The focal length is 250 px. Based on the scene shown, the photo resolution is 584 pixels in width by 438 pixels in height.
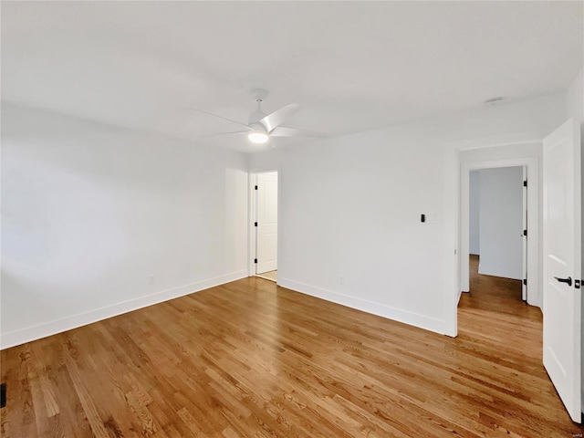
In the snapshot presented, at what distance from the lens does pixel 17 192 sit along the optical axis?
269 centimetres

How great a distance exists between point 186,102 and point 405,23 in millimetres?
2028

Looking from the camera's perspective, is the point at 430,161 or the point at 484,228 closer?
the point at 430,161

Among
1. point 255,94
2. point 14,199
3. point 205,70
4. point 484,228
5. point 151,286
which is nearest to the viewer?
point 205,70

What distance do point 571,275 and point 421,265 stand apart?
1394 mm

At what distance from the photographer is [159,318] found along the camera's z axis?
3314 mm

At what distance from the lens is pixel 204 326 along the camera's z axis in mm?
3107

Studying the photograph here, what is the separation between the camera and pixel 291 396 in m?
1.95

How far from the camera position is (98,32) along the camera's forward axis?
150 centimetres

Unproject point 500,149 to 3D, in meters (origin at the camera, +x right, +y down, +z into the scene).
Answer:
(3.11, -1.04, 3.78)

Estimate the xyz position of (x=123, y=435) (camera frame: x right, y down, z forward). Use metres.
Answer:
(-1.09, 1.40, 1.64)

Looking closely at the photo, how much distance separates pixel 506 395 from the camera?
6.40 ft

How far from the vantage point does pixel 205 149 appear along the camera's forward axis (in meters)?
4.35

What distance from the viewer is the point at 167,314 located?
3443 mm

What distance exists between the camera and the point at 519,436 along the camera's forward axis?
161cm

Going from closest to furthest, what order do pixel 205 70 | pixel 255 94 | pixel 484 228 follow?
pixel 205 70, pixel 255 94, pixel 484 228

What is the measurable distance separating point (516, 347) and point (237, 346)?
2.91 m

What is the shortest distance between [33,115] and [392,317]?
4821mm

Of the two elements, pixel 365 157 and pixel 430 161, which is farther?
pixel 365 157

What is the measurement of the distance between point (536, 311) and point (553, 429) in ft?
8.30

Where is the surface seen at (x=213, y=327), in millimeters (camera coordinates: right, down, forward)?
(-962, 1318, 3086)

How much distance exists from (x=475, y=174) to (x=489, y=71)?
22.9 ft
